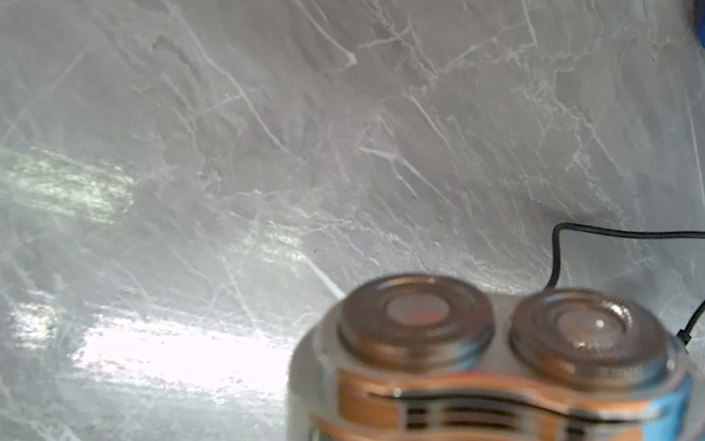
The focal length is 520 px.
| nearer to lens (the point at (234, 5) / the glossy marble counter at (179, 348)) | The point at (234, 5). |
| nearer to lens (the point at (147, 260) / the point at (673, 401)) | The point at (673, 401). |
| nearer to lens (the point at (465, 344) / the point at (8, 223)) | The point at (465, 344). |
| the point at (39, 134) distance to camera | 178 millimetres. |
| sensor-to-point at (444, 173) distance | 198 millimetres. |
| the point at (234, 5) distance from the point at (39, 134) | 64 millimetres. |
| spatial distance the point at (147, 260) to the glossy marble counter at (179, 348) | 32 millimetres. |
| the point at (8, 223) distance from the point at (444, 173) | 134 millimetres. |
